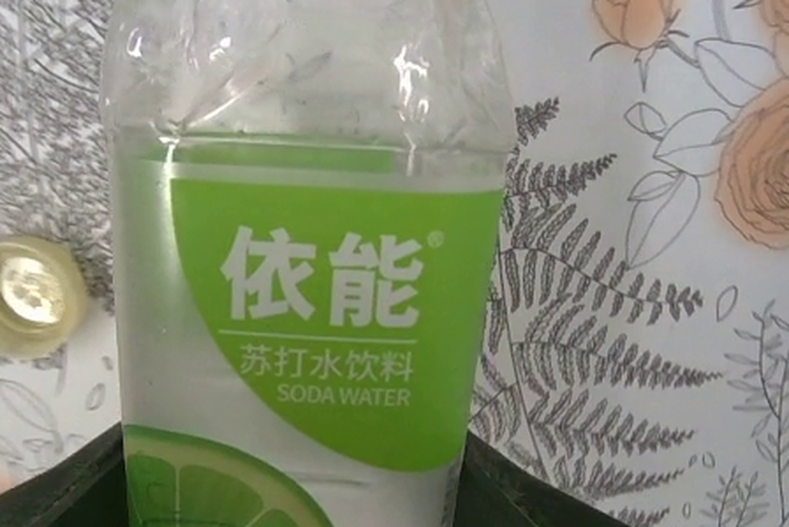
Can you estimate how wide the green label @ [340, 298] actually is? 4.2 centimetres, roughly.
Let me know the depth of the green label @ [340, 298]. Its depth is about 9.5 centimetres.
